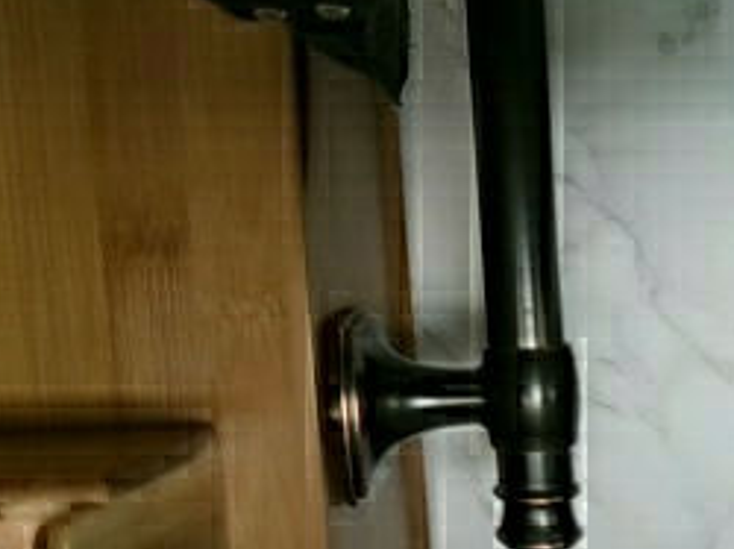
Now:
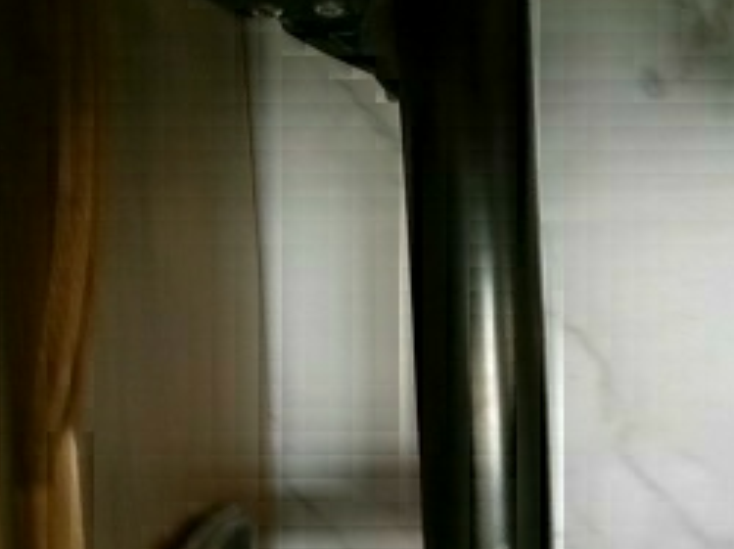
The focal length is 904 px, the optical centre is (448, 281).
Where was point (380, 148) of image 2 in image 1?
hidden
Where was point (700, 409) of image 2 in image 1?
[707, 273]
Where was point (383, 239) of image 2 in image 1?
hidden
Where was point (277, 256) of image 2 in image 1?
[411, 176]
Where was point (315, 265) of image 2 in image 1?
[436, 182]
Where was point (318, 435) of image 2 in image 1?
[441, 298]
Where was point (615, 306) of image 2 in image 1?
[644, 203]
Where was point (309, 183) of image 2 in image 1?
[431, 126]
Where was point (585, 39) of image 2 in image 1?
[619, 18]
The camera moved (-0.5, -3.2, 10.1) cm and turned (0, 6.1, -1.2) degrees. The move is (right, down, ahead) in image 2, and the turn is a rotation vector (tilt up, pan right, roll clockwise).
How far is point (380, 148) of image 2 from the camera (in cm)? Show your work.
Match in image 1: hidden, so can't triangulate
Depth ≈ 22.0 cm
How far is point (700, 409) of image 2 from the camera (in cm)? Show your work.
Match in image 1: (707, 273)
Lens distortion: small
Without the rotation = (707, 273) rotated by (0, -6.1, 1.2) degrees = (606, 277)
Shift in y = 277 − 409 = -132 px
Pixels from centre = 277 − 281 = -4 px
Depth = (focal length × move down − pixels from centre × move ahead) / shift = (904 × (-3.2) − (-4) × 10.1) / (-132) = (-2892.8 − (-40.4)) / (-132) = -2852.4 / (-132) = 21.6 cm
